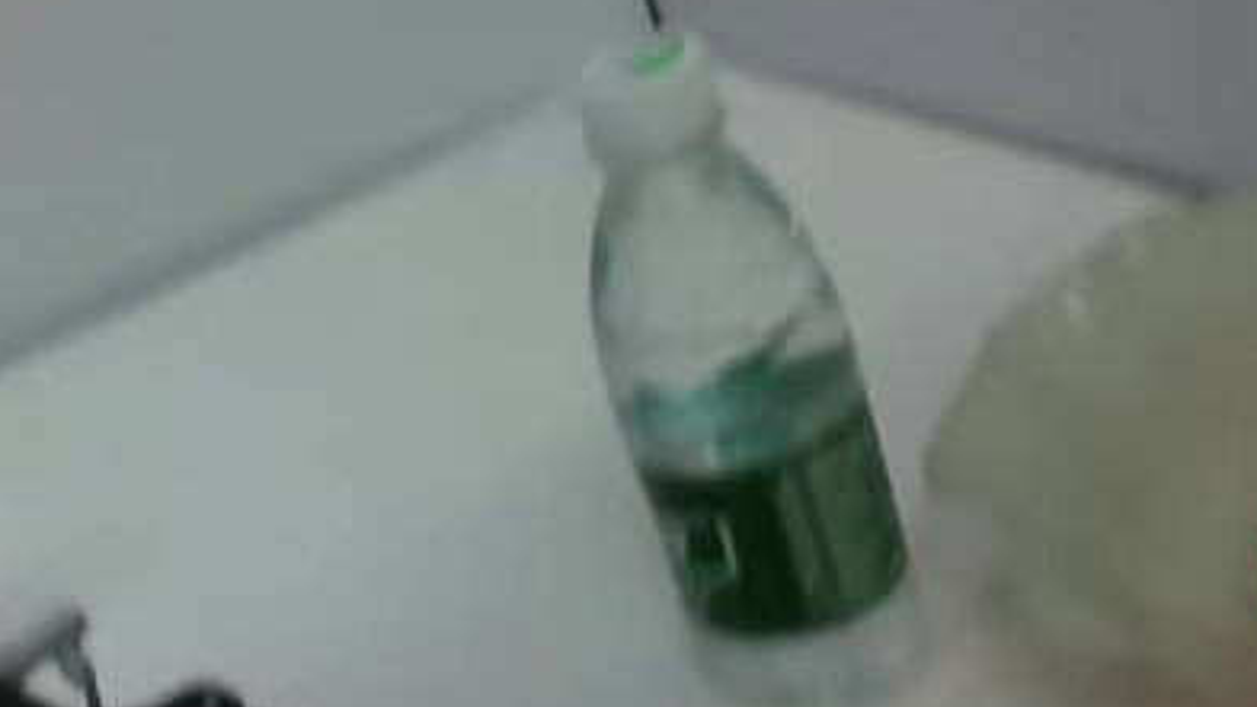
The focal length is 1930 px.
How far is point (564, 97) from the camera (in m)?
0.936
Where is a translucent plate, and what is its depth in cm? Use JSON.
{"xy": [1156, 411], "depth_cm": 52.0}
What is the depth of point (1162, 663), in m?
0.470
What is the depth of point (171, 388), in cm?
79.4
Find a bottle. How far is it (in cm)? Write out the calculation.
Pixel: (730, 363)
Endpoints: (618, 413), (852, 346)
Apparent span = sqrt((852 - 618)^2 + (413 - 346)^2) = 243 px
Actual span ≈ 5.6 cm
Distance = focal length * actual span / apparent span = 1930 * 5.6 / 243 = 44.5 cm
